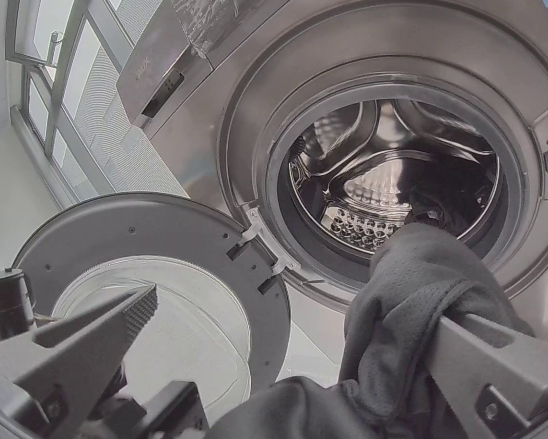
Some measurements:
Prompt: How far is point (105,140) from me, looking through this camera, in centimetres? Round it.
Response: 182 cm.

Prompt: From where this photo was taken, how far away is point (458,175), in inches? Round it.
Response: 18 in.

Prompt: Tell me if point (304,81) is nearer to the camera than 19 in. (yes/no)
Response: Yes.

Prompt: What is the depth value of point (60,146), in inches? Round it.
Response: 95 in.

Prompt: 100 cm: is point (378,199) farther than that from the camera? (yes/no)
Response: No.

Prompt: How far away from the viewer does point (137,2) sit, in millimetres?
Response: 921 mm.

